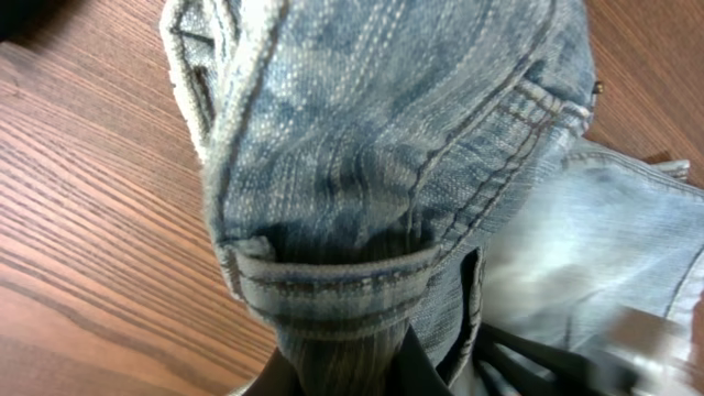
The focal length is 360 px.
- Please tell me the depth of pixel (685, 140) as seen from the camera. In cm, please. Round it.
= 30
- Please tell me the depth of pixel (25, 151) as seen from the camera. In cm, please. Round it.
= 22
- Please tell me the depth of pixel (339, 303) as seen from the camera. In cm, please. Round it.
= 7
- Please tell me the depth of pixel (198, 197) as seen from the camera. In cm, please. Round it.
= 24
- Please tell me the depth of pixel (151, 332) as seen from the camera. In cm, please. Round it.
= 27
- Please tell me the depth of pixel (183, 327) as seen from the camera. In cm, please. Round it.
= 28
